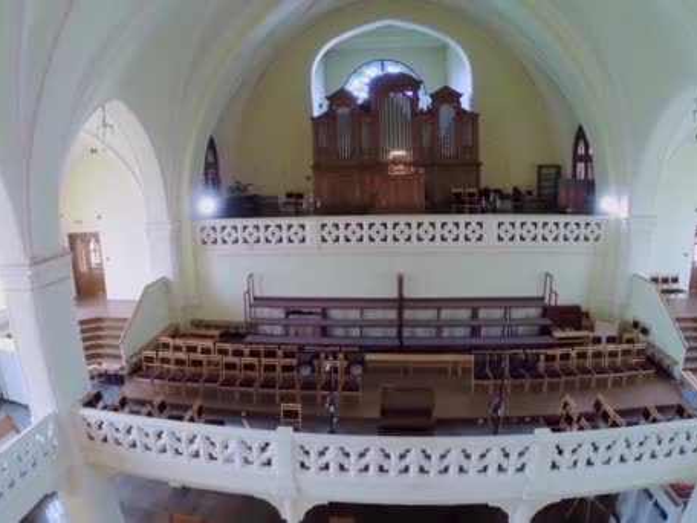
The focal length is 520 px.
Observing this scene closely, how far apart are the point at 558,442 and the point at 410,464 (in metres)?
1.85

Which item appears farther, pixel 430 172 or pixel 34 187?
pixel 430 172

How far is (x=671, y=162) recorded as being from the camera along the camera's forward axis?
15687 mm

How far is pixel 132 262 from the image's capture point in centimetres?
1567

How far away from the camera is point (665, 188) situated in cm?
1585

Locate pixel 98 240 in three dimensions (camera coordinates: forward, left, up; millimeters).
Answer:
(15900, 7933, 655)

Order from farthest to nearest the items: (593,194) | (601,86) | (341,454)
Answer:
1. (593,194)
2. (601,86)
3. (341,454)

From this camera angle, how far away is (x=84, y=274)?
16.1 m

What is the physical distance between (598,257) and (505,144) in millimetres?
5253

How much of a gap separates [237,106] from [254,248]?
229 inches

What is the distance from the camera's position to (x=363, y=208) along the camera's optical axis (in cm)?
1449

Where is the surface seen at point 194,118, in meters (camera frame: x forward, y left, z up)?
(12.13, 3.68, 3.42)

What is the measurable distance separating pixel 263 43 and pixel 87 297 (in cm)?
959

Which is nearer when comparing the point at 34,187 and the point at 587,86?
the point at 34,187

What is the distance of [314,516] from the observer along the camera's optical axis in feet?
27.5

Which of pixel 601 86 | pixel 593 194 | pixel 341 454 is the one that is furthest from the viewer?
pixel 593 194

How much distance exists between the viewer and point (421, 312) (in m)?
12.1

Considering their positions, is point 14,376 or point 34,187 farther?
point 14,376

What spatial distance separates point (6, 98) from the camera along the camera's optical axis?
608cm

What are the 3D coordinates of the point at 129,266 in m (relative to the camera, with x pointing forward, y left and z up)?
(15.71, 6.85, -0.17)

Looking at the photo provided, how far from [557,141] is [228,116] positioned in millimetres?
9935

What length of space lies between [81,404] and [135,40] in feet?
18.8

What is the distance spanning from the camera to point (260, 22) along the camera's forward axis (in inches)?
466
